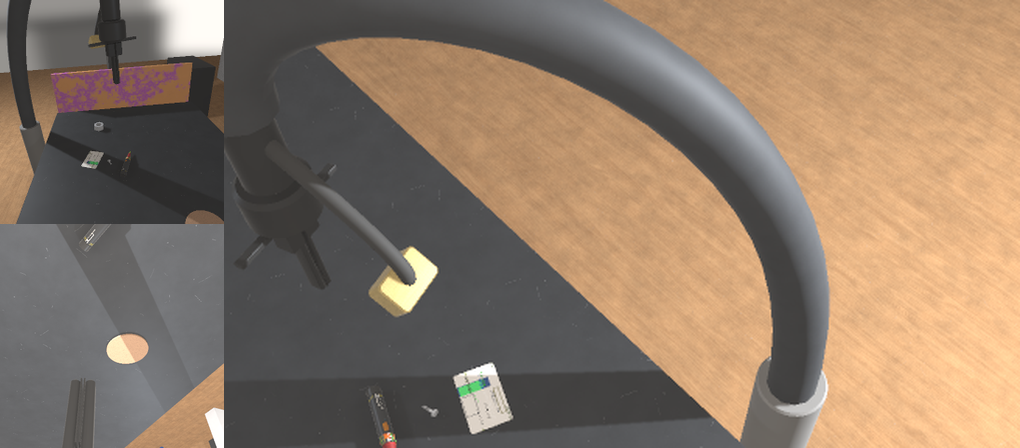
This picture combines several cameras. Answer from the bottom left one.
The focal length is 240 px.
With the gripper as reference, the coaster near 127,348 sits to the right.
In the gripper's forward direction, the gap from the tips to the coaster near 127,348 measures 30 centimeters.
